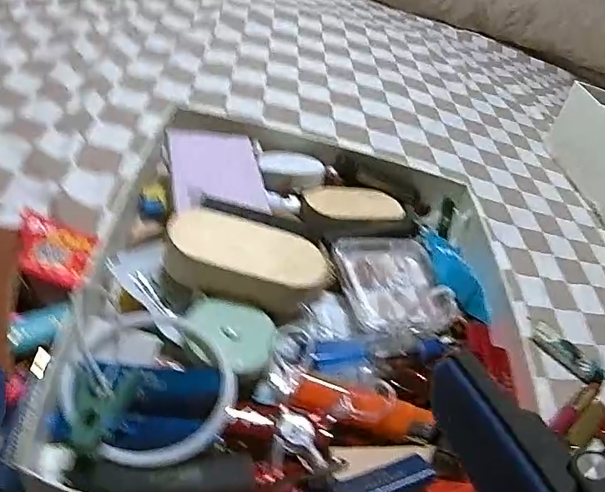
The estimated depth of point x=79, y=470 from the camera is one hundred ninety millimetres.
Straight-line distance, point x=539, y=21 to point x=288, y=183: nine hundred twenty-four millimetres.
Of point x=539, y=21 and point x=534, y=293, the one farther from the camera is point x=539, y=21.
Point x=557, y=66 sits one thousand forty millimetres from the camera.
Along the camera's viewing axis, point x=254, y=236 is two hundred ninety-one millimetres out.
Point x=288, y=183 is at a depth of three hundred seventy-two millimetres.
